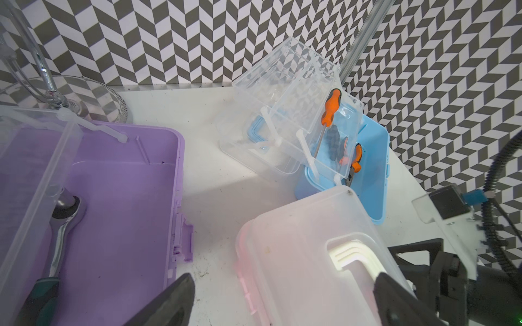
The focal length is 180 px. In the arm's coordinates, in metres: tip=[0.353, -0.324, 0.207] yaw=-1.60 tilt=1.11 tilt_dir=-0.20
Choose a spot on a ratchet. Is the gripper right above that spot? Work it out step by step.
Ratchet: pixel (63, 215)
Where the gripper would land: (224, 294)
Error right in the image: about -0.203 m
Error up in the image: about 0.072 m
Image right, in the arm's axes = (cos(yaw), sin(yaw)) = (cos(-1.60), sin(-1.60)) = (-0.029, -1.000)
Image up, in the arm's axes = (-sin(yaw), cos(yaw)) = (1.000, -0.029)
Move = error right * image right + error up * image up = -0.203 * (-0.029, -1.000) + 0.072 * (1.000, -0.029) = (0.078, 0.201) m
Target = tip + move = (0.353, -0.324) + (0.078, 0.201) = (0.431, -0.123) m
Distance to move = sqrt(0.078^2 + 0.201^2) = 0.216 m
Lined up (within 0.02 m)? 0.216 >= 0.02, so no
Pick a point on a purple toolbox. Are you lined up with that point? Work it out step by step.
Purple toolbox: pixel (121, 197)
Where the gripper would land: (224, 294)
Error right in the image: about -0.160 m
Error up in the image: about 0.105 m
Image right, in the arm's axes = (cos(yaw), sin(yaw)) = (cos(-1.60), sin(-1.60)) = (-0.029, -1.000)
Image up, in the arm's axes = (-sin(yaw), cos(yaw)) = (1.000, -0.029)
Move = error right * image right + error up * image up = -0.160 * (-0.029, -1.000) + 0.105 * (1.000, -0.029) = (0.110, 0.157) m
Target = tip + move = (0.353, -0.324) + (0.110, 0.157) = (0.463, -0.167) m
Distance to move = sqrt(0.110^2 + 0.157^2) = 0.192 m
Lined up (within 0.02 m)? 0.192 >= 0.02, so no
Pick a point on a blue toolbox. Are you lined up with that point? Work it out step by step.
Blue toolbox: pixel (372, 169)
Where the gripper would land: (224, 294)
Error right in the image: about 0.298 m
Error up in the image: about 0.234 m
Image right, in the arm's axes = (cos(yaw), sin(yaw)) = (cos(-1.60), sin(-1.60)) = (-0.029, -1.000)
Image up, in the arm's axes = (-sin(yaw), cos(yaw)) = (1.000, -0.029)
Move = error right * image right + error up * image up = 0.298 * (-0.029, -1.000) + 0.234 * (1.000, -0.029) = (0.225, -0.305) m
Target = tip + move = (0.353, -0.324) + (0.225, -0.305) = (0.578, -0.629) m
Distance to move = sqrt(0.225^2 + (-0.305)^2) = 0.379 m
Lined up (within 0.02 m)? 0.379 >= 0.02, so no
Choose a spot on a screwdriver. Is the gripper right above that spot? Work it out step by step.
Screwdriver: pixel (329, 109)
Where the gripper would land: (224, 294)
Error right in the image: about 0.148 m
Error up in the image: about 0.288 m
Image right, in the arm's axes = (cos(yaw), sin(yaw)) = (cos(-1.60), sin(-1.60)) = (-0.029, -1.000)
Image up, in the arm's axes = (-sin(yaw), cos(yaw)) = (1.000, -0.029)
Move = error right * image right + error up * image up = 0.148 * (-0.029, -1.000) + 0.288 * (1.000, -0.029) = (0.284, -0.156) m
Target = tip + move = (0.353, -0.324) + (0.284, -0.156) = (0.637, -0.480) m
Distance to move = sqrt(0.284^2 + (-0.156)^2) = 0.324 m
Lined up (within 0.02 m)? 0.324 >= 0.02, so no
